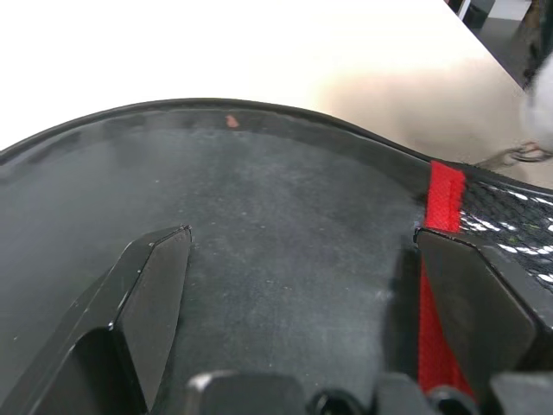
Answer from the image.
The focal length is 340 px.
Question: What distance separates the spot at pixel (507, 322) from the spot at pixel (136, 218)? Answer in m. Reply in plain English.
Answer: Looks like 0.110 m.

Question: Depth estimate for the spot at pixel (313, 192), please. Answer in m. Reply in plain English.
Answer: Its depth is about 0.128 m.

Question: Not the pixel distance, the real one: how far is the spot at pixel (378, 169) from the spot at pixel (174, 128)? Answer in m. Reply in plain English.
Answer: I'd say 0.090 m.

Question: Give me the range from the camera to the spot at pixel (261, 292). Answer in m. Reply in plain English.
Answer: Looks like 0.101 m.

